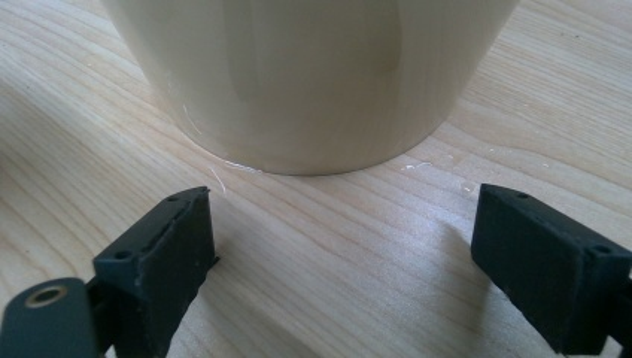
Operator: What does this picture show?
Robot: It shows a close view of a glossy beige object with a rounded base on a light wood-grain surface, with black gripper fingers in the lower corners.
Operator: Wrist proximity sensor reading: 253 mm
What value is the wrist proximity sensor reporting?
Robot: The wrist proximity sensor is reporting 253 mm.
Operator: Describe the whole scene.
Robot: A smooth, glossy beige object with a rounded base stands on a pale wood-grain surface. Two black gripper fingers reach in from the lower left and lower right corners. The top of the beige object is cut off by the upper edge of the photo.
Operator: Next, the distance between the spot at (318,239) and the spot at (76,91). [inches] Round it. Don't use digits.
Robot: Five inches
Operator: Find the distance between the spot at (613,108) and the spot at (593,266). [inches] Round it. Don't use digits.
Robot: Four inches
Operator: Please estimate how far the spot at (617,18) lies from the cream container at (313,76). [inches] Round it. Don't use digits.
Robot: Seven inches
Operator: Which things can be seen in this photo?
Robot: A shiny beige rounded object, a light wood-grain surface and two black gripper fingers are in view.
